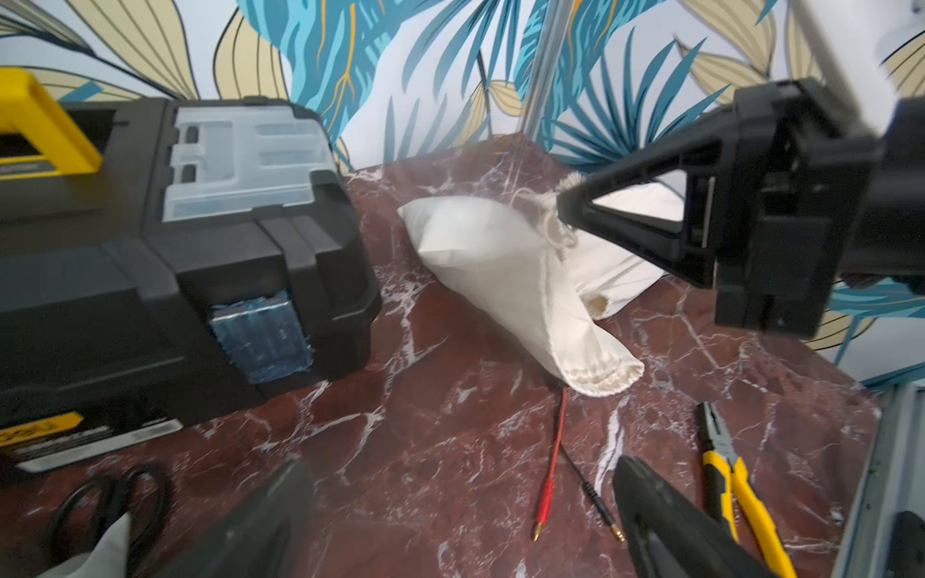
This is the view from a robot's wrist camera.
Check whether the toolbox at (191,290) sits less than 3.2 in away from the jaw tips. No
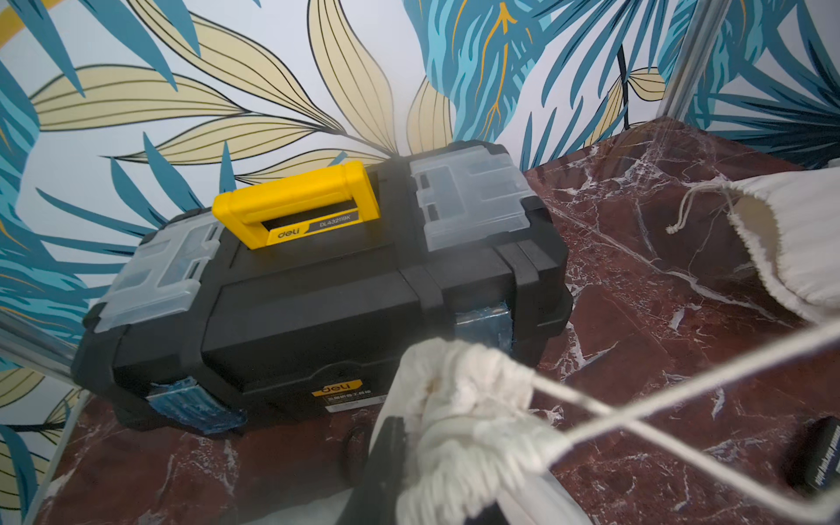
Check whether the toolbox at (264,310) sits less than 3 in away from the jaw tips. No
